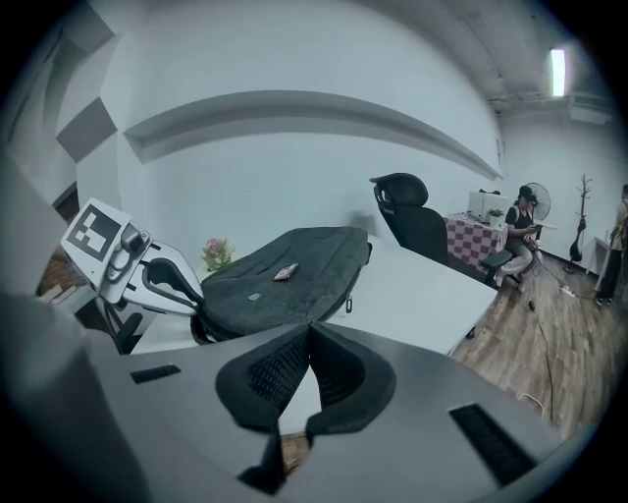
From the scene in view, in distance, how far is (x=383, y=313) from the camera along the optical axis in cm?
24.6

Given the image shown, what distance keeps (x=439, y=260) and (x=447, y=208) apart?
1.28 m

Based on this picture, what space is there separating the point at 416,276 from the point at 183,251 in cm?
103.3

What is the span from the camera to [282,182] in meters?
0.73

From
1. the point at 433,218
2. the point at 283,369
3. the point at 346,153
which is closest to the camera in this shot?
the point at 283,369

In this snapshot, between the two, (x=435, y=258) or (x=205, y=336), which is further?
(x=435, y=258)

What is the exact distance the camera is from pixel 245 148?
62.6 cm

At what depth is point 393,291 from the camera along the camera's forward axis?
299 mm

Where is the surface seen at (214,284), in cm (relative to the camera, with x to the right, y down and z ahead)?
(-21.3, 7.7, 28.3)

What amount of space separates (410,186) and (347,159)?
452 mm

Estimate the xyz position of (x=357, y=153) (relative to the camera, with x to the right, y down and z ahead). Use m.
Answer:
(0.278, -0.587, 0.804)

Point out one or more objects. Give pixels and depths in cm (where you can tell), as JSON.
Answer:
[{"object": "seated person", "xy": [520, 231]}, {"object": "black office chair", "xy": [402, 192], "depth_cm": 54.5}, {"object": "bag", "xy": [284, 275], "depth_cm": 32.9}]

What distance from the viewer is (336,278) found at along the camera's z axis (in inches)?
10.13

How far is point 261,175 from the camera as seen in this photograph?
2.267 feet

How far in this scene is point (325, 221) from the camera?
2.850 feet

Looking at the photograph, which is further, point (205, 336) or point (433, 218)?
point (433, 218)

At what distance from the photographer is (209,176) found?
1.999ft

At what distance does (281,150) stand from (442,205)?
1.56 metres
